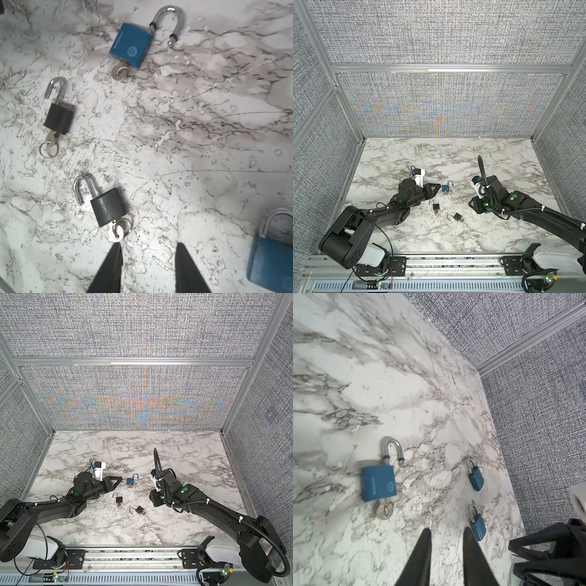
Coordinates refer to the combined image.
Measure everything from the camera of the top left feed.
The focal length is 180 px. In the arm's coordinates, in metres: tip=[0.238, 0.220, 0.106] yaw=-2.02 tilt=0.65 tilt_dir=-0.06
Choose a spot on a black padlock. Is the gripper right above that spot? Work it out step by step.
Black padlock: pixel (59, 116)
Where the gripper would land: (173, 215)
Gap right in the image ≈ -0.129 m
Gap up in the image ≈ 0.100 m
Image right, in the arm's axes = (cos(yaw), sin(yaw)) = (cos(-2.02), sin(-2.02)) = (-0.434, -0.901)
Image up, in the arm's axes = (-sin(yaw), cos(yaw)) = (0.901, -0.434)
Move = gap right × image right + gap up × image up = -0.129 × (-0.434, -0.901) + 0.100 × (0.901, -0.434) = (0.146, 0.073) m
Goal = tip + move = (0.238, 0.220) + (0.146, 0.073) = (0.384, 0.293) m
Length of the move = √(0.146² + 0.073²) = 0.163 m
Lined up (within 0.02 m)? 0.163 ≥ 0.02, so no
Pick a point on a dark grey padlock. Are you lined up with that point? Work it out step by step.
Dark grey padlock: pixel (108, 207)
Where the gripper would land: (173, 215)
Gap right in the image ≈ -0.064 m
Gap up in the image ≈ 0.007 m
Image right, in the arm's axes = (cos(yaw), sin(yaw)) = (cos(-2.02), sin(-2.02)) = (-0.434, -0.901)
Image up, in the arm's axes = (-sin(yaw), cos(yaw)) = (0.901, -0.434)
Move = gap right × image right + gap up × image up = -0.064 × (-0.434, -0.901) + 0.007 × (0.901, -0.434) = (0.034, 0.055) m
Goal = tip + move = (0.238, 0.220) + (0.034, 0.055) = (0.272, 0.275) m
Length of the move = √(0.034² + 0.055²) = 0.065 m
Lined up (within 0.02 m)? 0.065 ≥ 0.02, so no
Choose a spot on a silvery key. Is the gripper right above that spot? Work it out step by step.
Silvery key: pixel (118, 72)
Where the gripper would land: (173, 215)
Gap right in the image ≈ -0.056 m
Gap up in the image ≈ 0.142 m
Image right, in the arm's axes = (cos(yaw), sin(yaw)) = (cos(-2.02), sin(-2.02)) = (-0.434, -0.901)
Image up, in the arm's axes = (-sin(yaw), cos(yaw)) = (0.901, -0.434)
Move = gap right × image right + gap up × image up = -0.056 × (-0.434, -0.901) + 0.142 × (0.901, -0.434) = (0.152, -0.011) m
Goal = tip + move = (0.238, 0.220) + (0.152, -0.011) = (0.390, 0.209) m
Length of the move = √(0.152² + (-0.011)²) = 0.152 m
Lined up (within 0.02 m)? 0.152 ≥ 0.02, so no
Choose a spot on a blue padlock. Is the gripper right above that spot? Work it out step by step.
Blue padlock: pixel (130, 45)
Where the gripper would land: (173, 215)
Gap right in the image ≈ -0.039 m
Gap up in the image ≈ 0.163 m
Image right, in the arm's axes = (cos(yaw), sin(yaw)) = (cos(-2.02), sin(-2.02)) = (-0.434, -0.901)
Image up, in the arm's axes = (-sin(yaw), cos(yaw)) = (0.901, -0.434)
Move = gap right × image right + gap up × image up = -0.039 × (-0.434, -0.901) + 0.163 × (0.901, -0.434) = (0.164, -0.036) m
Goal = tip + move = (0.238, 0.220) + (0.164, -0.036) = (0.402, 0.184) m
Length of the move = √(0.164² + (-0.036)²) = 0.168 m
Lined up (within 0.02 m)? 0.168 ≥ 0.02, so no
